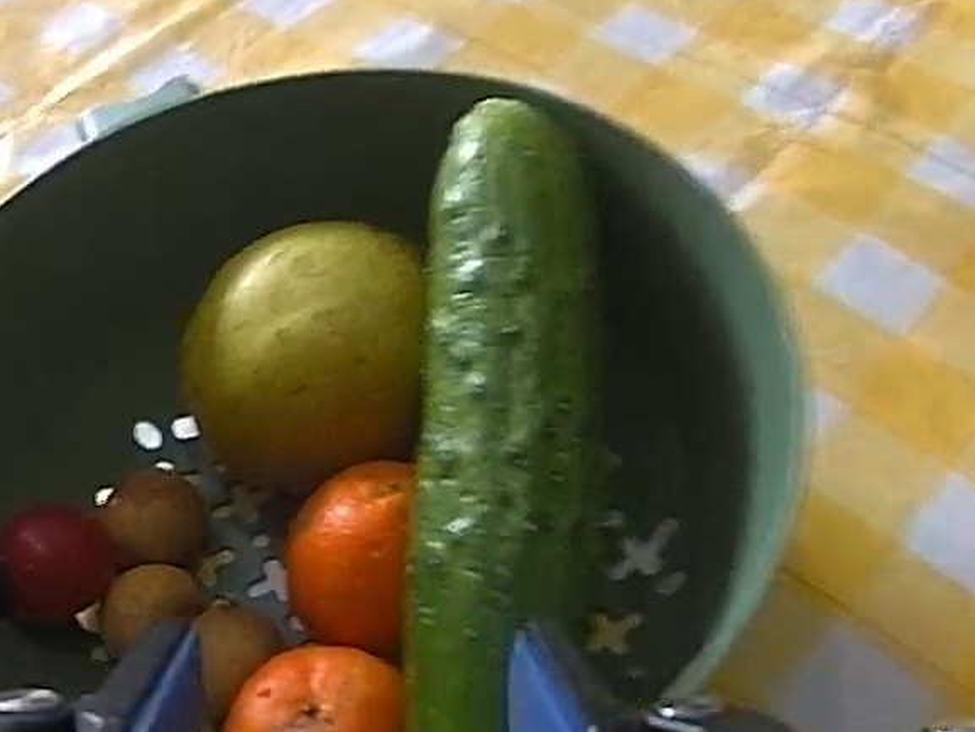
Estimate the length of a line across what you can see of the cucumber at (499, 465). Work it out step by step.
True size ≈ 3.8 cm
Edge pixels: (414, 459), (604, 473)
Apparent size = √((604 - 414)² + (473 - 459)²) = 191 px
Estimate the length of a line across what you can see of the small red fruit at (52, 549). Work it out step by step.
True size ≈ 2.6 cm
Edge pixels: (37, 508), (77, 614)
Apparent size = √((77 - 37)² + (614 - 508)²) = 113 px
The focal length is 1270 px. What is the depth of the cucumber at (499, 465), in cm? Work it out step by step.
Depth = focal length × true size / apparent size = 1270 × 3.8 / 191 = 25.3 cm
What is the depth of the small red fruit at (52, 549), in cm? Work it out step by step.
Depth = focal length × true size / apparent size = 1270 × 2.6 / 113 = 29.2 cm
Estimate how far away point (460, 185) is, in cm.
27.3
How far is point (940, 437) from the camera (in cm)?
30.1
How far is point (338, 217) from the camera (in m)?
0.321
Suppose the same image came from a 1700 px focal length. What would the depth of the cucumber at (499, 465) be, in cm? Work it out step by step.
Depth = focal length × true size / apparent size = 1700 × 3.8 / 191 = 33.8 cm
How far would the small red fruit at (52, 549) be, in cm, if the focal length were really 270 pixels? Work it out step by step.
Depth = focal length × true size / apparent size = 270 × 2.6 / 113 = 6.2 cm
